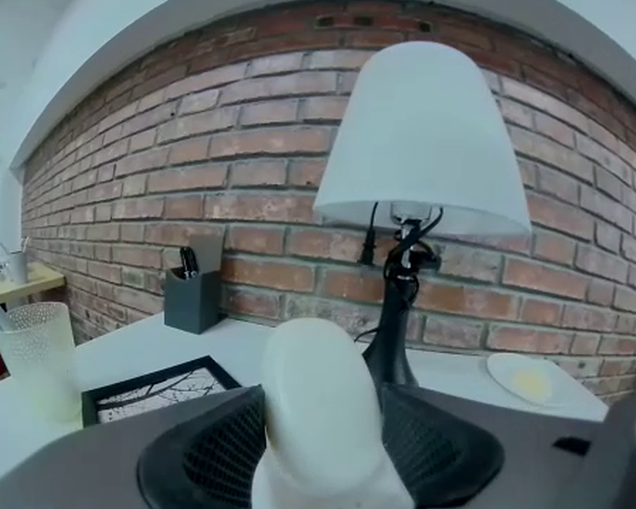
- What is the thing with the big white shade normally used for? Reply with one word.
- Lighting
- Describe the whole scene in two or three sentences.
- A gripper is holding a smooth white object above a white table in front of a curved-looking brick wall. On the table are a lamp with a cable wound around its stem, a dark holder with pens, a black-framed picture, a translucent cup and a white plate with something yellow on it. Part of another, wooden-looking surface can be seen at the far left.
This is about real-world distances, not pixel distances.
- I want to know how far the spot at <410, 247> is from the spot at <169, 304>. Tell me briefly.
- Around 37.3 cm.
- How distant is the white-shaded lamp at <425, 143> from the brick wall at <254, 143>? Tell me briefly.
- They're about 32.8 cm apart.
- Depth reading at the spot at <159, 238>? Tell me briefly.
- That's 42.0 cm.
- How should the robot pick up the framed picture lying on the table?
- Grip it gently by the edges of its frame and keep the fingers off the picture surface.
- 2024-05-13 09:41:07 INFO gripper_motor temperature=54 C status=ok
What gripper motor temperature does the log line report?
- 54 C
